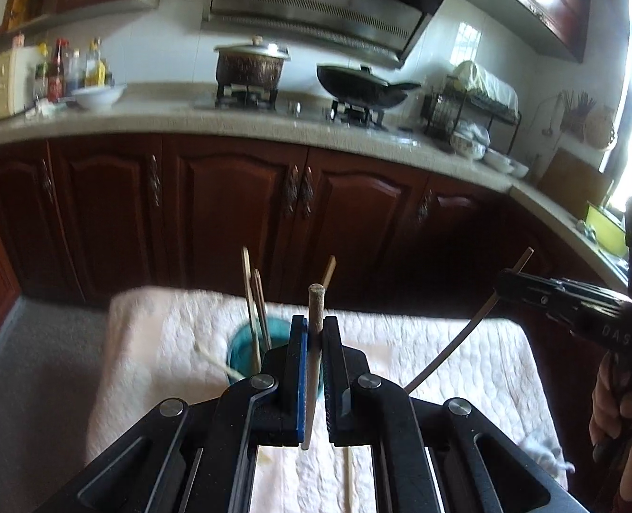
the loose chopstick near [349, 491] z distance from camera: 29.5 cm.
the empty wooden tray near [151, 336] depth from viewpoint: Not visible.
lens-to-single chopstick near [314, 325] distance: 11.8 cm.
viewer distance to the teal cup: 34.0 cm.
